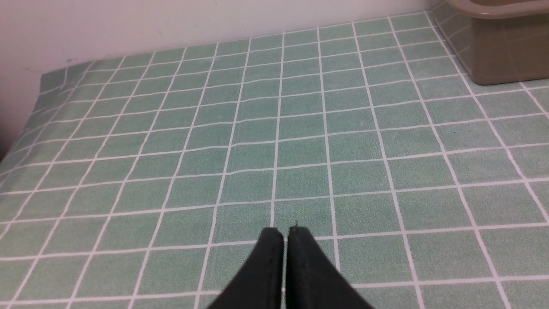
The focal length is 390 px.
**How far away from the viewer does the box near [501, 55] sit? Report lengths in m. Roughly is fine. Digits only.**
0.35

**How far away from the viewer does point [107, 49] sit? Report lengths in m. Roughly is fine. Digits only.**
0.58

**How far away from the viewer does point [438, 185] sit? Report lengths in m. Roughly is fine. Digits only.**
0.30

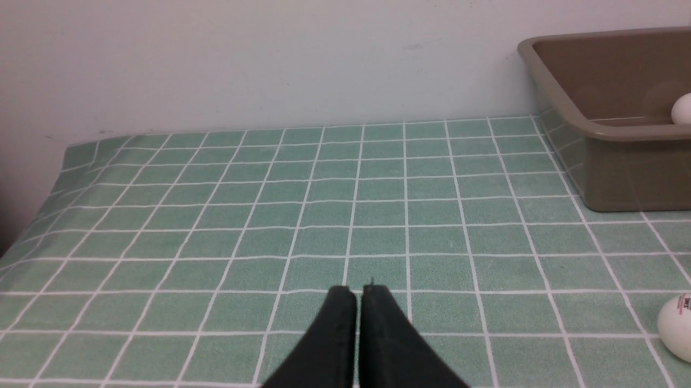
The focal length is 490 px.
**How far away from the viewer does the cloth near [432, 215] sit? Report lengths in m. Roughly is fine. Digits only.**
0.42

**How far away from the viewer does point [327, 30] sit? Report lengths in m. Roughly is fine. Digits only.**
0.52

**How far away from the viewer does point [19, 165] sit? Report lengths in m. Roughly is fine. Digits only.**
0.65

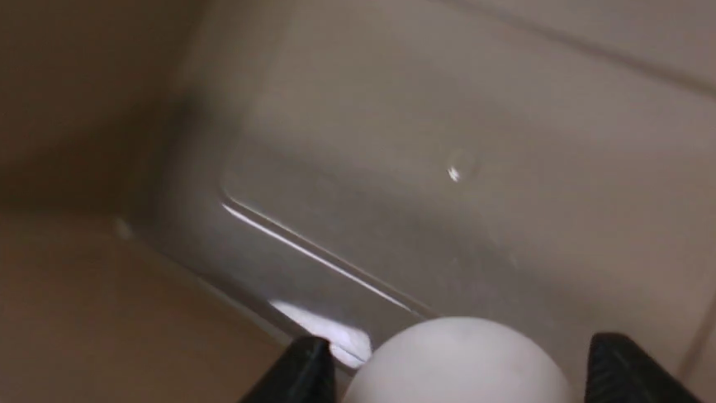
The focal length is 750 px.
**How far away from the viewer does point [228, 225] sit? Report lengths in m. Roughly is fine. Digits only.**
0.29

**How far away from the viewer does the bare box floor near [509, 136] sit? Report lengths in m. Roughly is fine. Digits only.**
0.25

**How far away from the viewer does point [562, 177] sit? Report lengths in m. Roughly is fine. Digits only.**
0.24

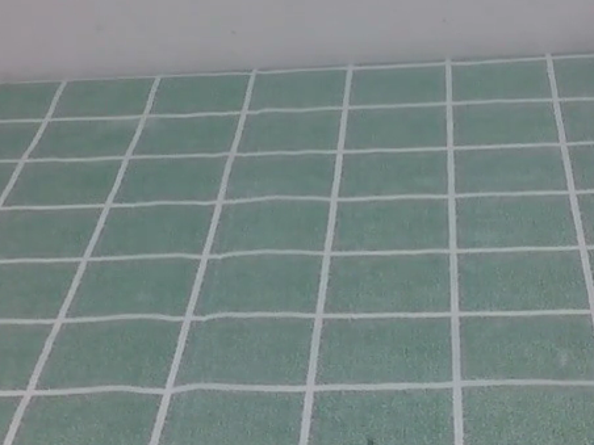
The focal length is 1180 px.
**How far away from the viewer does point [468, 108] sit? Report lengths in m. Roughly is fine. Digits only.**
0.54

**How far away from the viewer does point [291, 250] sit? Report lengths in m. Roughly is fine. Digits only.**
0.45

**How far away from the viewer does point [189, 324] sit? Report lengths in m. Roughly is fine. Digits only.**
0.42

